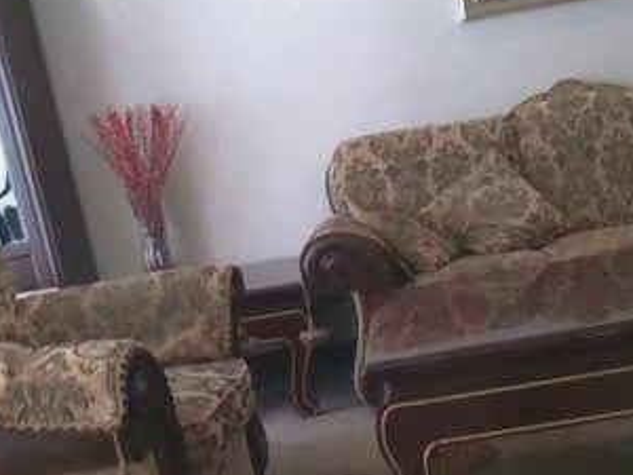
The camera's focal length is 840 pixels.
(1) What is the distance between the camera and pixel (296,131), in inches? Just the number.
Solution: 146.3
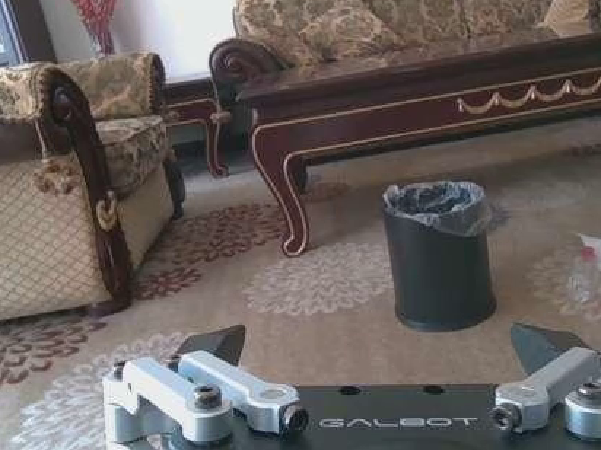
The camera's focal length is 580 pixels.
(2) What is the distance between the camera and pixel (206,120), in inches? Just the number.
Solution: 112.6
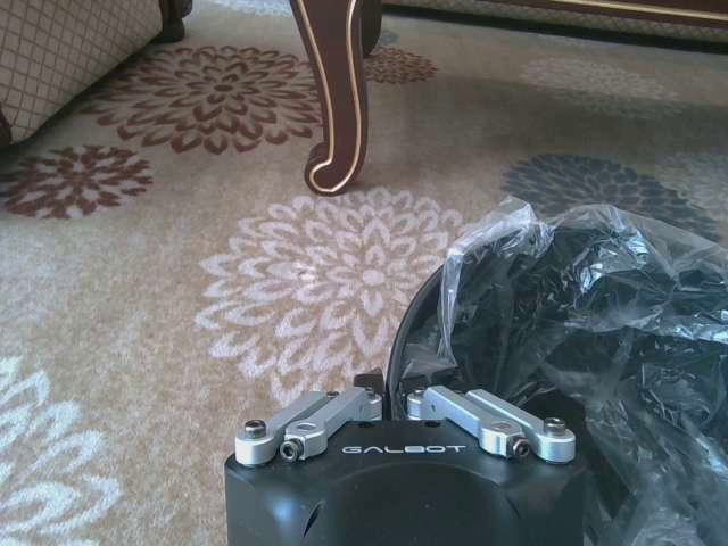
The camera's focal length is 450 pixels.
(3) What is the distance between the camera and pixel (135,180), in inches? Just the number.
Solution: 28.6
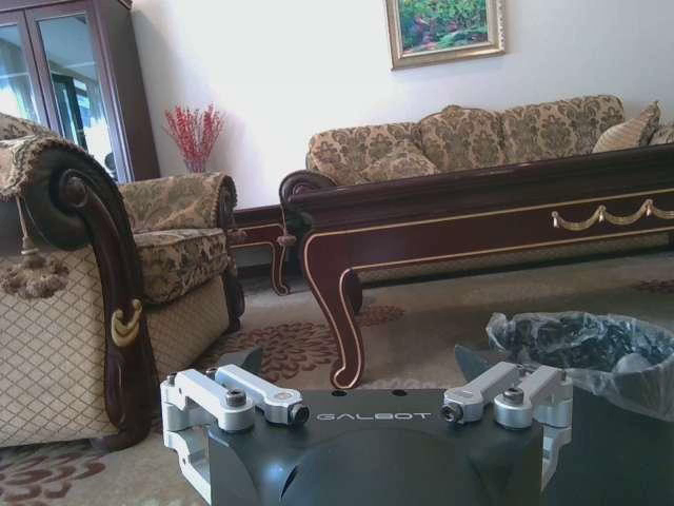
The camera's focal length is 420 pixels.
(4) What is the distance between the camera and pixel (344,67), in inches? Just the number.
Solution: 115.9
